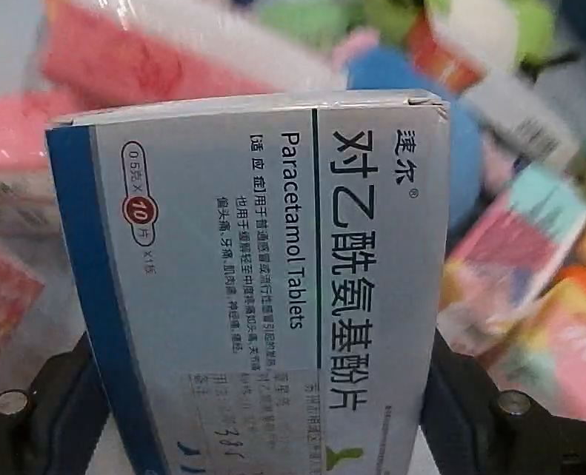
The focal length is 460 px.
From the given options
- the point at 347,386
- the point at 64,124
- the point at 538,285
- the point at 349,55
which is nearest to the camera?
the point at 64,124

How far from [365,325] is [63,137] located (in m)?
0.064

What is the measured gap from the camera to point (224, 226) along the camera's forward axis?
75 millimetres

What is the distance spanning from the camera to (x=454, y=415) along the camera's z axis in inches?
3.13

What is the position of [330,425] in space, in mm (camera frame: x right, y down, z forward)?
(9, 41, 94)

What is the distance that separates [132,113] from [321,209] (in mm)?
35

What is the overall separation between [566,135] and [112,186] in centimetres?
25.4

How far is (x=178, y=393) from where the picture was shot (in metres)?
0.090

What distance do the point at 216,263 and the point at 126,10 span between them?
108 millimetres

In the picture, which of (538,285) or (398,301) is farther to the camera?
(538,285)

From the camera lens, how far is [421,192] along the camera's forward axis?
74 mm

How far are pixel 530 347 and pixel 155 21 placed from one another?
0.601ft

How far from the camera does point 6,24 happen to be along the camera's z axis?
384mm

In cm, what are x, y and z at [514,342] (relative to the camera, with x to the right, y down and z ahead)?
(8.9, 4.4, 16.6)

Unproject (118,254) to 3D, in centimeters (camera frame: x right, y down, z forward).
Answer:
(-3.1, 0.4, 7.7)

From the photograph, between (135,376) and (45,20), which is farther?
(45,20)

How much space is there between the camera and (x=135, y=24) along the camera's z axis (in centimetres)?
13.7

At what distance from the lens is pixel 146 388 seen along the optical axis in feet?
0.293

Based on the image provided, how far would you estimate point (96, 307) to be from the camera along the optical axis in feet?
0.268

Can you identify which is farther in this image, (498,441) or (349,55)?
(349,55)

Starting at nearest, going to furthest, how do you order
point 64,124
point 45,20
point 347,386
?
point 64,124 → point 347,386 → point 45,20

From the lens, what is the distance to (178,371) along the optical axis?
8.7 cm

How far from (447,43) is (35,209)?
22.3 centimetres
